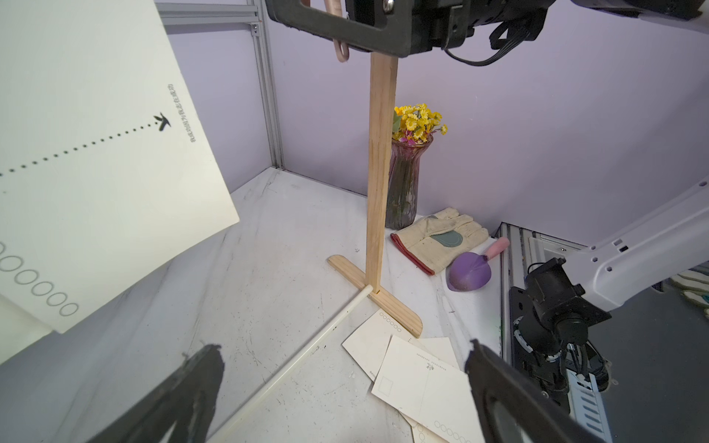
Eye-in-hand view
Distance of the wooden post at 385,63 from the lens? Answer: approximately 25.8 centimetres
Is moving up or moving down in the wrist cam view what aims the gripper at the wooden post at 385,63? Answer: up
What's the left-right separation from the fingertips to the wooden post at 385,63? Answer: right by 3.8 centimetres
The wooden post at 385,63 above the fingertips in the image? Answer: yes
